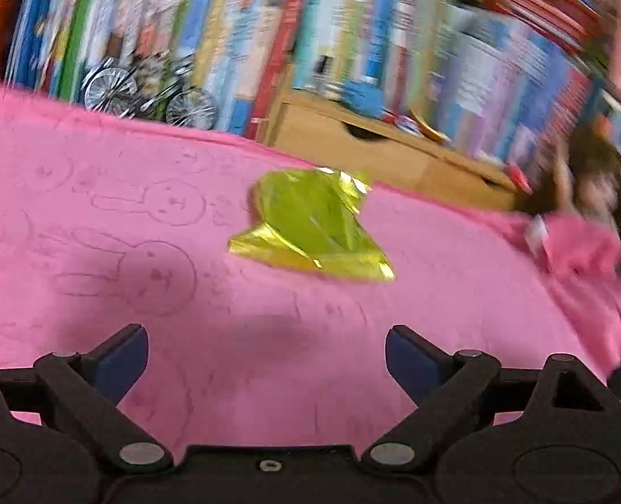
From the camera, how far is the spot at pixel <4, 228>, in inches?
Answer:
10.3 inches
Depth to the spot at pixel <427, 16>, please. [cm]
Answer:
52.7 centimeters
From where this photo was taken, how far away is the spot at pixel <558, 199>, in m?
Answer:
0.565 meters
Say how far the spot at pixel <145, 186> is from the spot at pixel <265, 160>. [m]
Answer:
0.176 meters
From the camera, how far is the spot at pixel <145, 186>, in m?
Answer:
0.378 meters
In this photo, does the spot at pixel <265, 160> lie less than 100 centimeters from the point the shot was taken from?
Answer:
yes
